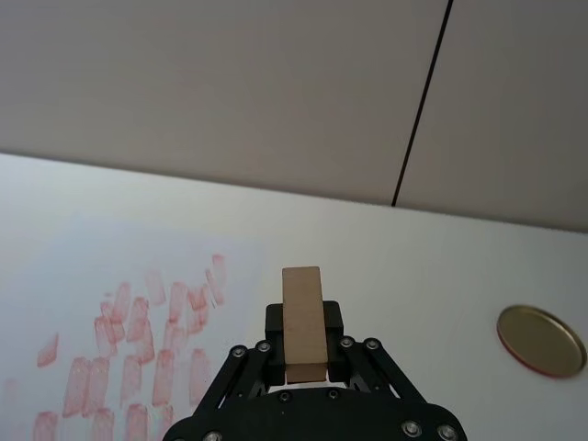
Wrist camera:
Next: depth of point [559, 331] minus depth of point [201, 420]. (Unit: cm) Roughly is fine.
21 centimeters.

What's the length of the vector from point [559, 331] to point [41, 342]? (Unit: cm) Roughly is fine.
43 centimeters.

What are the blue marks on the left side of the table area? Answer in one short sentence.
The marks on the left are red or pink, not blue, and look like rectangular prints.

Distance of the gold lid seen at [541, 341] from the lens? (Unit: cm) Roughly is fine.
31 centimeters.

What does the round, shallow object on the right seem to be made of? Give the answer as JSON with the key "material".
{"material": "metal"}

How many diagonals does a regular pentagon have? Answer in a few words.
Five diagonals

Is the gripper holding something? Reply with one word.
Yes

